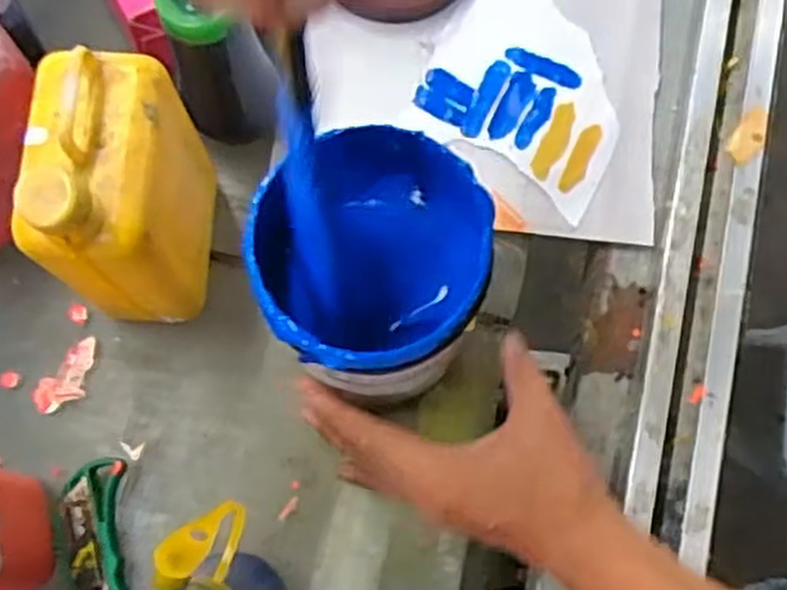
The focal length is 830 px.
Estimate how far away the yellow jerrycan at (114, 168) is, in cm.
45.0
